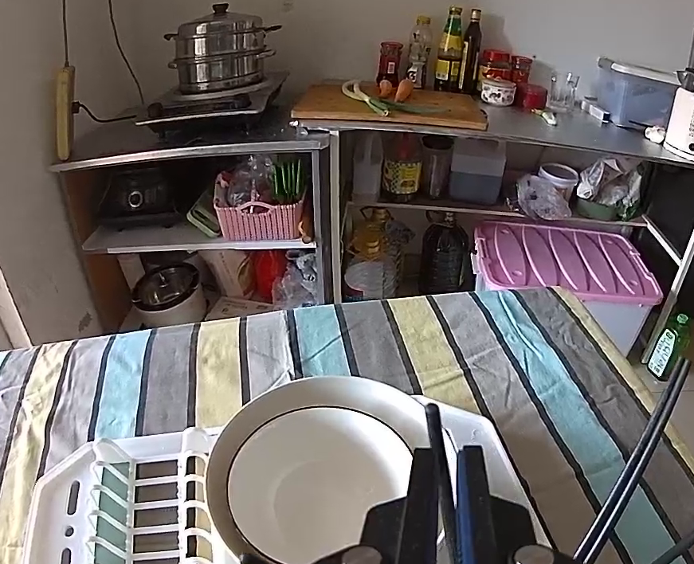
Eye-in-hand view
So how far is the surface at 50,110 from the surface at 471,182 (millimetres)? Just about 1211 millimetres.
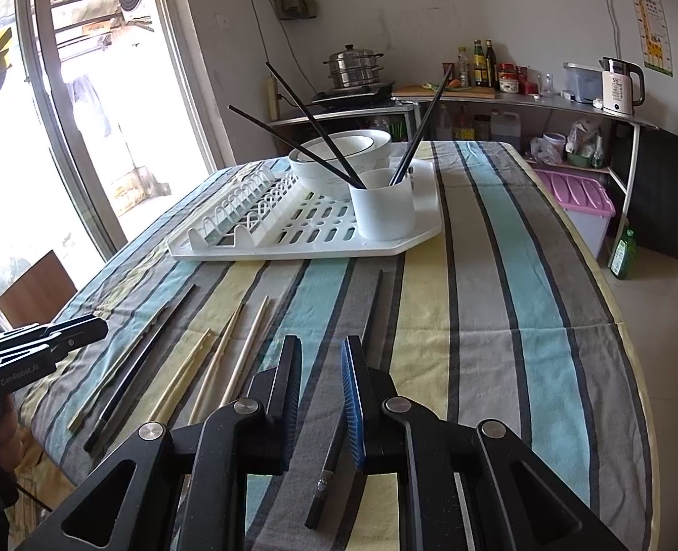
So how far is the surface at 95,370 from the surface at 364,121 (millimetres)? Just about 1447 millimetres.
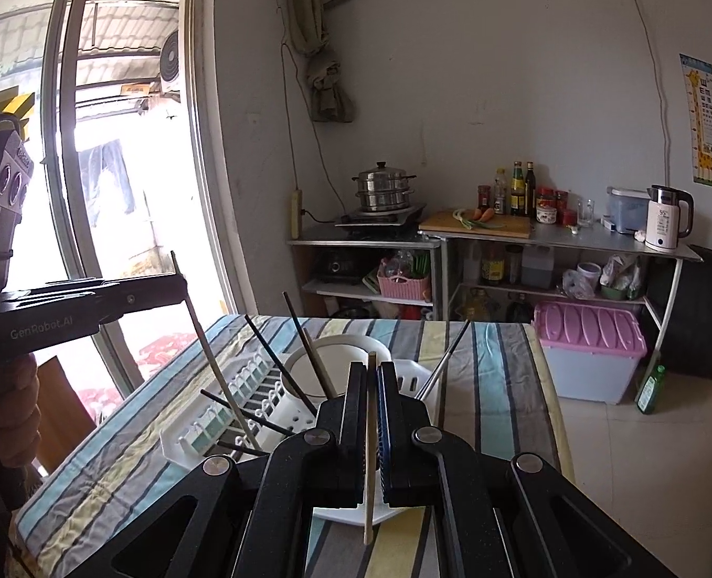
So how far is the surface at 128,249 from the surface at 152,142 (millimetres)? Just about 1078 millimetres.
